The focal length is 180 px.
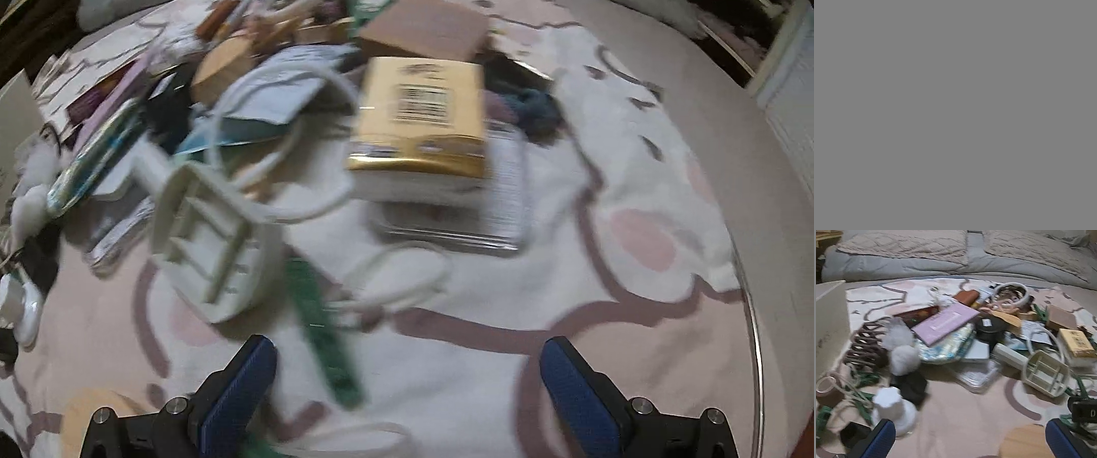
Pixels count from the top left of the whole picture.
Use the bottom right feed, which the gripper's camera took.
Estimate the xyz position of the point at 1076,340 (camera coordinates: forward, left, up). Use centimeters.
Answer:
(25.1, -19.9, 1.3)

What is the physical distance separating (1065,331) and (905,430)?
0.955ft

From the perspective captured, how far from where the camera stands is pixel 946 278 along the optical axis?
567 millimetres

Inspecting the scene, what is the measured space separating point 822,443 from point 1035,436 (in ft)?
0.73

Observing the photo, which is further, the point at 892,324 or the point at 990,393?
the point at 892,324

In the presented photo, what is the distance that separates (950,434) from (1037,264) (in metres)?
1.00

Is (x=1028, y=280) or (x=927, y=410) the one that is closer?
(x=927, y=410)

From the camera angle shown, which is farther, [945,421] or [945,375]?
[945,375]

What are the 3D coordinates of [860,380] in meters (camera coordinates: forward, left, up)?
(0.212, 0.129, -0.044)

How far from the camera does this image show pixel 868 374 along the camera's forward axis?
0.728ft

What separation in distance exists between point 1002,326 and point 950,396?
5.33 inches

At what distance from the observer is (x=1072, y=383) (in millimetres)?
226

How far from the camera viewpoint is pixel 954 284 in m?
0.55

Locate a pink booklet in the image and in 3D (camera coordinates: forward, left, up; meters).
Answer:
[946,323], at (0.278, 0.016, 0.033)

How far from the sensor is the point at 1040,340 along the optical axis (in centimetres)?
25.8

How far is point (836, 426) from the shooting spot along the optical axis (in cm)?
15.5

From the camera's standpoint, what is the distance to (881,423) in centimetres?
9.7

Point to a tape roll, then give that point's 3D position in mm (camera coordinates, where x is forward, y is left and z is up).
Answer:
[825,387], at (174, 164, -46)

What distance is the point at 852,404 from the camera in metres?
0.18
